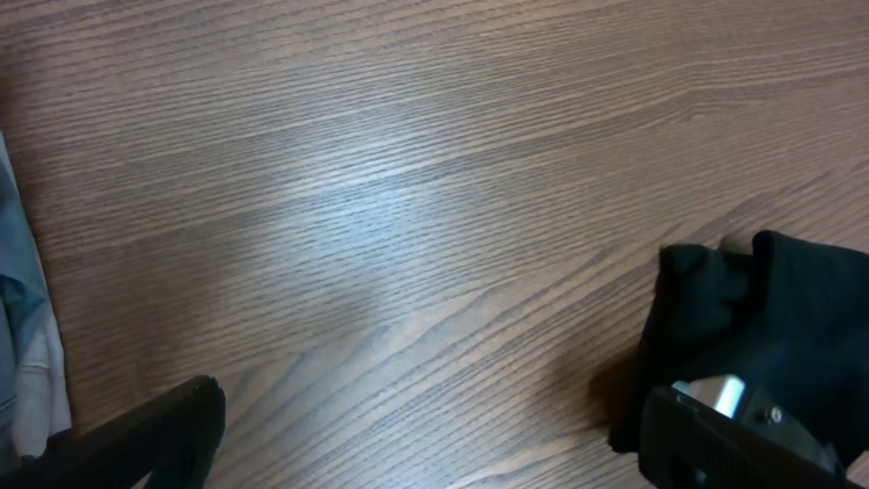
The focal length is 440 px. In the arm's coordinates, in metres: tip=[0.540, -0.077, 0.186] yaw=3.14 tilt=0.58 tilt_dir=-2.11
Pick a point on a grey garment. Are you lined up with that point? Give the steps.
Grey garment: at (25, 306)
Spot straight below the gripper: (336, 307)
Error right in the image ≈ -0.139 m
Error up in the image ≈ 0.008 m
Image right, in the arm's axes = (cos(yaw), sin(yaw)) = (cos(3.14), sin(3.14)) = (-1.000, 0.002)
Image up, in the arm's axes = (-sin(yaw), cos(yaw)) = (-0.002, -1.000)
Move = error right * image right + error up * image up = -0.139 * (-1.000, 0.002) + 0.008 * (-0.002, -1.000) = (0.139, -0.008) m
Goal = tip + move = (0.540, -0.077) + (0.139, -0.008) = (0.679, -0.085) m
Distance to move = sqrt(0.139^2 + (-0.008)^2) = 0.139 m
Lined up (within 0.02 m)? 0.139 >= 0.02, so no
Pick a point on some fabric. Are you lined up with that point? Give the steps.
Fabric: at (758, 318)
Spot straight below the gripper: (336, 307)
Error right in the image ≈ 0.308 m
Error up in the image ≈ -0.012 m
Image right, in the arm's axes = (cos(yaw), sin(yaw)) = (cos(3.14), sin(3.14)) = (-1.000, 0.002)
Image up, in the arm's axes = (-sin(yaw), cos(yaw)) = (-0.002, -1.000)
Move = error right * image right + error up * image up = 0.308 * (-1.000, 0.002) + (-0.012) * (-0.002, -1.000) = (-0.308, 0.013) m
Goal = tip + move = (0.540, -0.077) + (-0.308, 0.013) = (0.232, -0.064) m
Distance to move = sqrt((-0.308)^2 + 0.013^2) = 0.308 m
Lined up (within 0.02 m)? 0.308 >= 0.02, so no
